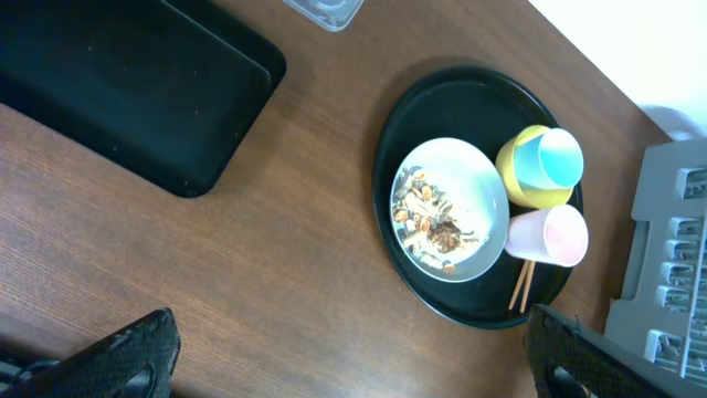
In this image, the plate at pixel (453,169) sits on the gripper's right.
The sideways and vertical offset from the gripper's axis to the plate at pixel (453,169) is 133 mm right and 104 mm down.
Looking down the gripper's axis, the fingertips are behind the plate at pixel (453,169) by 380 mm.
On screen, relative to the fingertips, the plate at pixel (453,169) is higher.
